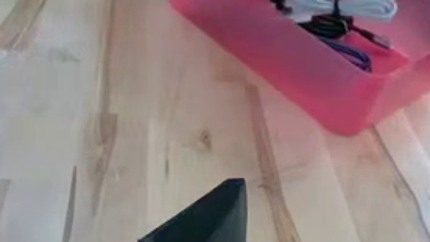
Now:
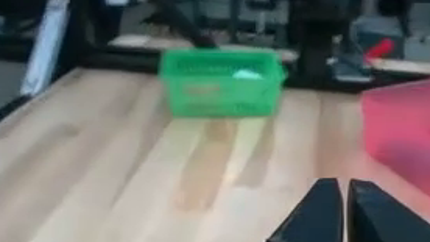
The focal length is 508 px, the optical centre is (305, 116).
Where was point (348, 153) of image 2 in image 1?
[150, 7]
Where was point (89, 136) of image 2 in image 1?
out of view
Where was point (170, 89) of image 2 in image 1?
out of view
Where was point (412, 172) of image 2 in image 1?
[224, 34]
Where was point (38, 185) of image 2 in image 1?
out of view
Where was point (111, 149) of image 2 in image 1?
out of view
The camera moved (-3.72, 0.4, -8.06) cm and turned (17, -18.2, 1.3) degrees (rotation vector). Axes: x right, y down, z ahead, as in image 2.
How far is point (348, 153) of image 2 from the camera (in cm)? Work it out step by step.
Same point in image 1: (150, 7)
Lens distortion: small
With the camera's turn undone = (150, 7) rotated by (-17, 18.2, -1.3) degrees = (318, 164)
Parallax in x = 318 - 348 = -30 px
Pixels from centre = 318 - 305 = 13 px
Depth = (focal length · move right - pixels from centre · move ahead) / parallax = (508 · (-3.72) - 13 · (-8.06)) / (-30) = (-1889.76 - (-104.78)) / (-30) = -1784.98 / (-30) = 59.5 cm
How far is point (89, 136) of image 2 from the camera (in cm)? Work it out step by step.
Same point in image 1: out of view, so can't triangulate
Depth by eye ≈ 56.9 cm
